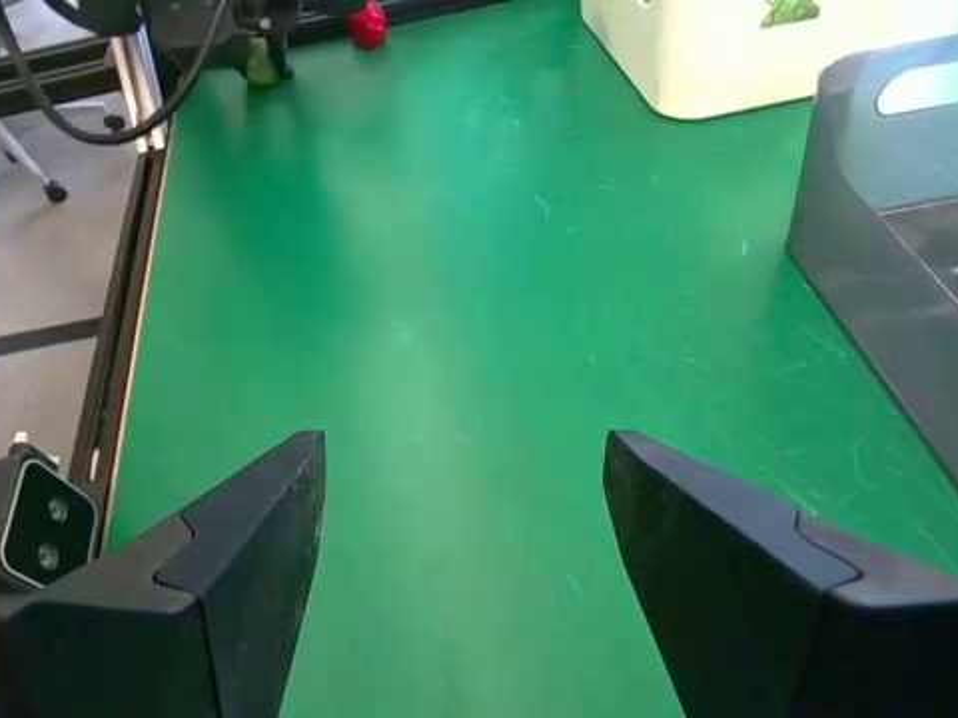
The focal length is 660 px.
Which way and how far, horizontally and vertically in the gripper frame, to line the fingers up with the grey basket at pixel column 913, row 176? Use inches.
right: 8.5 inches, up: 1.1 inches
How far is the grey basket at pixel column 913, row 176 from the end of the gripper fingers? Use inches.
12.1 inches
